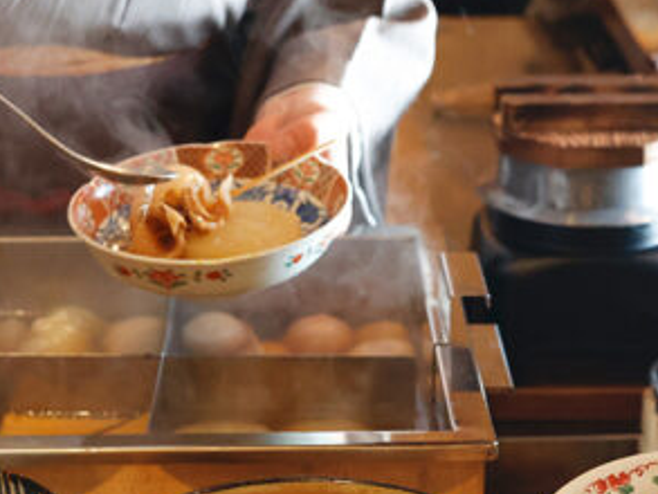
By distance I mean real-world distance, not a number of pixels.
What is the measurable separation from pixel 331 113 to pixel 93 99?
24 cm

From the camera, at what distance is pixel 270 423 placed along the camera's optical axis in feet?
4.33

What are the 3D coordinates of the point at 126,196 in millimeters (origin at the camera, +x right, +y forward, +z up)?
(-159, 1312, 40)

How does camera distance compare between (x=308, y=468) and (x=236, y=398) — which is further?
(x=236, y=398)

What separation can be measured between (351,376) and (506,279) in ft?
1.07

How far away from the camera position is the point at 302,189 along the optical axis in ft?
4.31

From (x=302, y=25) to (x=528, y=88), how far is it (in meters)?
0.23

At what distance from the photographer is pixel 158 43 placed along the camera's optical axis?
61.4 inches

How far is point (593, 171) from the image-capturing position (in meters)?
1.54

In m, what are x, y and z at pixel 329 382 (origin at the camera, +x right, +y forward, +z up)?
(0.00, 1.30, -0.11)

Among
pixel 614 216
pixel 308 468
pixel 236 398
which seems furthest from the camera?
pixel 614 216

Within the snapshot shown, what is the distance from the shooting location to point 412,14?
62.0 inches

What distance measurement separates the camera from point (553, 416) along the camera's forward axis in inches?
63.3

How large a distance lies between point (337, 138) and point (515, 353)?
0.34 m

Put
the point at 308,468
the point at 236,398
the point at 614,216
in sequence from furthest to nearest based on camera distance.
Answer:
the point at 614,216 > the point at 236,398 > the point at 308,468

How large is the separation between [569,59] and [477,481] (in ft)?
3.94

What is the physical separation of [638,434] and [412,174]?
473 mm

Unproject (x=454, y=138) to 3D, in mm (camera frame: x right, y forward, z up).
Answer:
(154, 1998, 133)

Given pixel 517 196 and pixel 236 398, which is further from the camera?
pixel 517 196

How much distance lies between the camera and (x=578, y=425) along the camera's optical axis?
162 cm

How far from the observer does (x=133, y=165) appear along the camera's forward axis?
1351 mm

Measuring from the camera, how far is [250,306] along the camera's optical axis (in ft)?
4.63

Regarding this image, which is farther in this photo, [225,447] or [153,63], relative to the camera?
[153,63]
